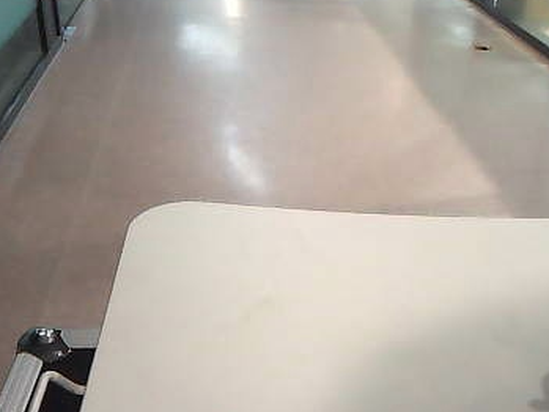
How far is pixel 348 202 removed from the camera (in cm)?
204.1

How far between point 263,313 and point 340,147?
6.267 ft

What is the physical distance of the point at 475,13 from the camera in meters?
3.94

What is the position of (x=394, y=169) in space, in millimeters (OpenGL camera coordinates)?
(377, 117, -2233)

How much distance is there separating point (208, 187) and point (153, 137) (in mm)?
414

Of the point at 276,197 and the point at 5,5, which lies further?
the point at 5,5

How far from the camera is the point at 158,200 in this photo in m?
2.03

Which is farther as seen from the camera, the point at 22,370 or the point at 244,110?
the point at 244,110

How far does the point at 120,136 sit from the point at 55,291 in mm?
859

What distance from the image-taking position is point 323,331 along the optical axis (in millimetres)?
479

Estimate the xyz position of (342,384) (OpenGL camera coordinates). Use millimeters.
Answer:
(41, -108, -436)

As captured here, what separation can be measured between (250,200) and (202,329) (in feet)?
5.14

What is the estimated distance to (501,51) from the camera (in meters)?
3.37

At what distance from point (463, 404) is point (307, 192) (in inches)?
65.62

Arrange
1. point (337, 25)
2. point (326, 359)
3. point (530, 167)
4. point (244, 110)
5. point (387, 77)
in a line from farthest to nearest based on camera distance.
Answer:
point (337, 25) > point (387, 77) > point (244, 110) > point (530, 167) > point (326, 359)

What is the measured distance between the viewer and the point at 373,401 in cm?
42.5

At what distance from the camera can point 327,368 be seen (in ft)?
1.47

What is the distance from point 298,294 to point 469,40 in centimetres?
327.0

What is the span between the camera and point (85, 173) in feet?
7.11

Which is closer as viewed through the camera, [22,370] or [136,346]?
[136,346]

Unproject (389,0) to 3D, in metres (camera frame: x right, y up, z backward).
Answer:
(0.671, 1.201, -4.113)

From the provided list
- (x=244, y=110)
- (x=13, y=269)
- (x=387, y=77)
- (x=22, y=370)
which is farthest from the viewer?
(x=387, y=77)

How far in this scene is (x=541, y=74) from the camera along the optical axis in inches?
121.05
